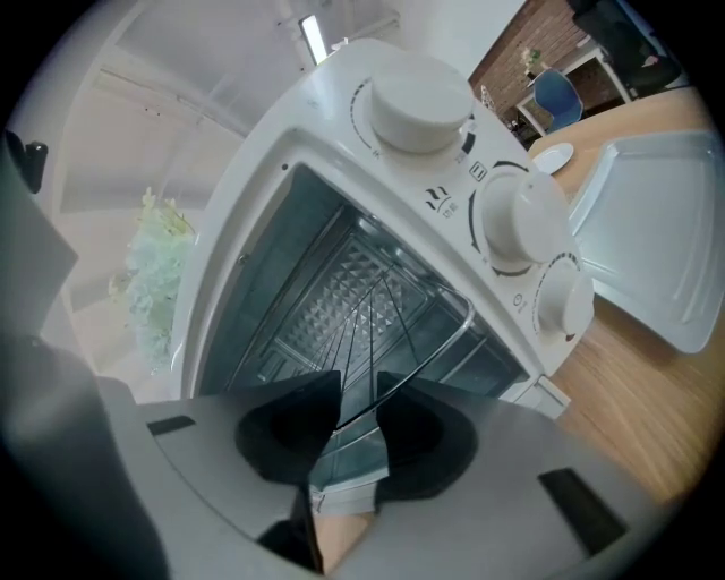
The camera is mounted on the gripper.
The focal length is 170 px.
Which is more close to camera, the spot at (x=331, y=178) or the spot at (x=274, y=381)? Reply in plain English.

Of the spot at (x=331, y=178) and the spot at (x=274, y=381), the one in front from the camera's view is the spot at (x=331, y=178).

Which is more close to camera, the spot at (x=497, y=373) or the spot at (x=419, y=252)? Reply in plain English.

Of the spot at (x=497, y=373) and the spot at (x=419, y=252), the one in front from the camera's view is the spot at (x=419, y=252).

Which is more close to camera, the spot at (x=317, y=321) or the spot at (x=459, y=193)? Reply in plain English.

Of the spot at (x=317, y=321) and the spot at (x=459, y=193), the one in front from the camera's view is the spot at (x=459, y=193).

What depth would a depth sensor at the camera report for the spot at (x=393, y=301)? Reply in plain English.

From the viewpoint of this photo, the spot at (x=393, y=301) is 33 cm away.

